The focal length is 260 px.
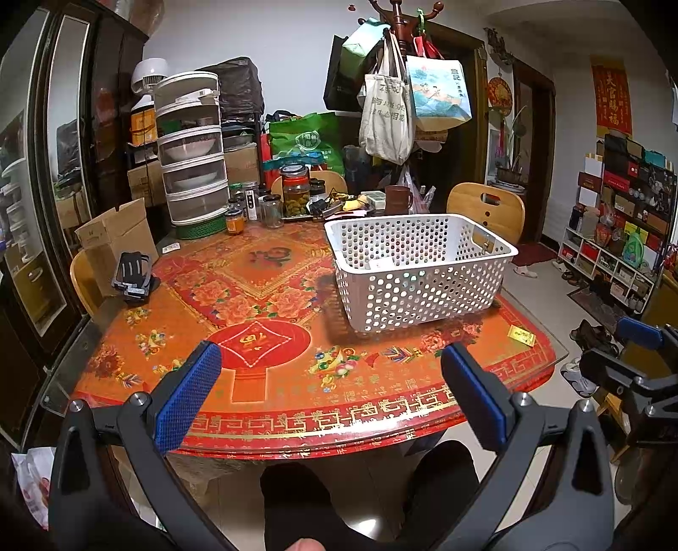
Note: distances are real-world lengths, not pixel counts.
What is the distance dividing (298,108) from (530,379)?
5.841 feet

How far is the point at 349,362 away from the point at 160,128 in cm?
92.4

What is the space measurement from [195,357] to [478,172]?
99.90 inches

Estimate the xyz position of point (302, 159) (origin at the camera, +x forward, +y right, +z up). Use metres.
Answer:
(1.313, -0.156, 0.574)

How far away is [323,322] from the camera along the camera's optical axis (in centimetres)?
44.0

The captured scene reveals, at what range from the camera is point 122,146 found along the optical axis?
0.975 m

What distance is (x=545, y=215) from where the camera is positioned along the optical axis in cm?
235.4

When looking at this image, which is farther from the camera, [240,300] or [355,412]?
[240,300]

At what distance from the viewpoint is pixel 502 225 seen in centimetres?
98.5

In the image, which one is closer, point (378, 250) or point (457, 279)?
point (457, 279)

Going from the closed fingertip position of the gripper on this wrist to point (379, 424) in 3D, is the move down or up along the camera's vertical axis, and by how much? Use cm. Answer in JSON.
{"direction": "down", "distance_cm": 15.5}

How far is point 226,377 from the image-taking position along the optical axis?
33.4cm

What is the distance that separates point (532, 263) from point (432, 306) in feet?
8.183

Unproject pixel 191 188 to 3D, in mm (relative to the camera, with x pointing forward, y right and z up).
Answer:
(777, -485, 269)

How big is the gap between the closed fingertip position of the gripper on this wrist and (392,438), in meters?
0.225

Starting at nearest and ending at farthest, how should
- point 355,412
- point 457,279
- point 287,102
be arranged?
point 355,412, point 457,279, point 287,102

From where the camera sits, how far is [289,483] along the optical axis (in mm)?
400

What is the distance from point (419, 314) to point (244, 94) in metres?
1.319

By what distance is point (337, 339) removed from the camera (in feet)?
1.321

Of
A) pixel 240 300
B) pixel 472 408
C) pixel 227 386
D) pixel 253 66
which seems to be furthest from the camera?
pixel 253 66

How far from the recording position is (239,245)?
0.757m

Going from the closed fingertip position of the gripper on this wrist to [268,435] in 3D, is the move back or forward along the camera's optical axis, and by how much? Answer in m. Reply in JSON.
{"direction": "forward", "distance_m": 0.125}

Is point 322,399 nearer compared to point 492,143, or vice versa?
point 322,399

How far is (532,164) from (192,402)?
3.728 m

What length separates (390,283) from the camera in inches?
13.53

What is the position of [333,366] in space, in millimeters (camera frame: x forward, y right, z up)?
(353, 2, -143)

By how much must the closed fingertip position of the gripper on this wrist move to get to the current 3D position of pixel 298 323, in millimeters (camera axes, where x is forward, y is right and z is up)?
(310, -58, -63)
